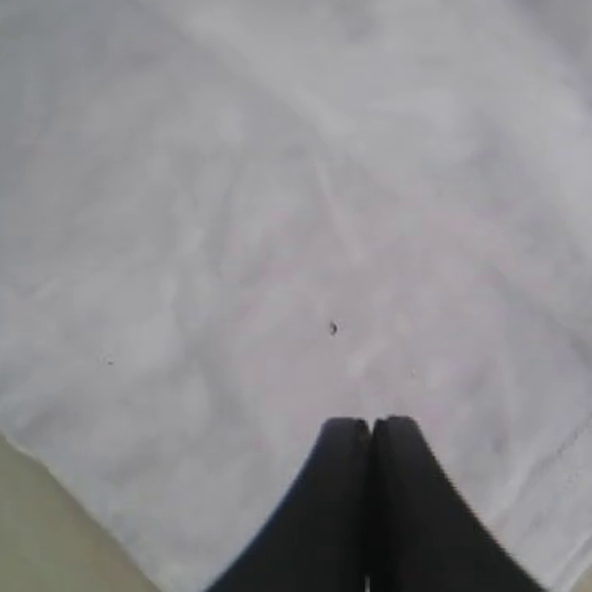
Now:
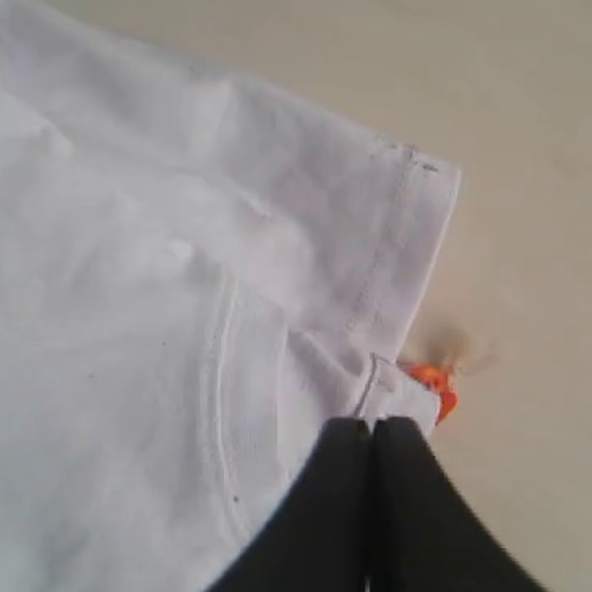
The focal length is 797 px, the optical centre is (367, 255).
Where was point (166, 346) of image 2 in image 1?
[494, 267]
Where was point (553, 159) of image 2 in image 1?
out of view
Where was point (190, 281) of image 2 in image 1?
[540, 206]
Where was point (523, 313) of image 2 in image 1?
out of view
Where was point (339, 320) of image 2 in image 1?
out of view
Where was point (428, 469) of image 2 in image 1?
on the gripper
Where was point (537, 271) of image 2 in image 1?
out of view
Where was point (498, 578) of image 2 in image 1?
on the gripper
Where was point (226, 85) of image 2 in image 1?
out of view
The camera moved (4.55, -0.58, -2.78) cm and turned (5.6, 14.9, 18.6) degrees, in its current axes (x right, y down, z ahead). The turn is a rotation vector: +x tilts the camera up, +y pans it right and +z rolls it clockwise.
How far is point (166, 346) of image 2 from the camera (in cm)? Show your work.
In image 1: (494, 267)
Lens distortion: small
Without the rotation = (494, 267) rotated by (-5.6, -14.9, -18.6) degrees = (299, 336)
Disparity in x = 299 - 166 = 133 px
Pixels from centre = 299 - 367 = -68 px
Depth = (focal length × move right - pixels from centre × move ahead) / disparity = (797 × 4.55 - (-68) × (-2.78)) / 133 = (3626.35 - 189.04) / 133 = 3437.31 / 133 = 25.8 cm
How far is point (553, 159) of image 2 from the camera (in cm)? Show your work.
In image 1: out of view, so can't triangulate
Depth ≈ 31.3 cm
